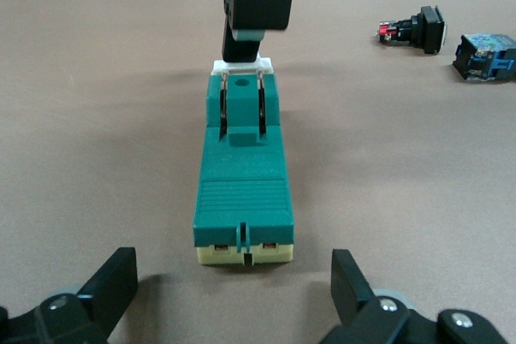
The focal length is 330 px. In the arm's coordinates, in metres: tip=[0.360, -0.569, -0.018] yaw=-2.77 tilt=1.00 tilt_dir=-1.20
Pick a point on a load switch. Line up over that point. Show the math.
Load switch: pixel (242, 181)
Going straight down, the gripper lands at: (234, 267)
Error right in the image ≈ 0.005 m
Error up in the image ≈ 0.019 m
Image right, in the arm's axes = (cos(yaw), sin(yaw)) = (cos(-2.77), sin(-2.77)) = (-0.932, -0.363)
Image up, in the arm's axes = (-sin(yaw), cos(yaw)) = (0.363, -0.932)
Move = error right * image right + error up * image up = 0.005 * (-0.932, -0.363) + 0.019 * (0.363, -0.932) = (0.002, -0.020) m
Target = tip + move = (0.360, -0.569) + (0.002, -0.020) = (0.362, -0.589) m
Length of the move = sqrt(0.002^2 + (-0.020)^2) = 0.02010 m
Lined up to begin with (within 0.02 m)? 0.02010 >= 0.02, so no
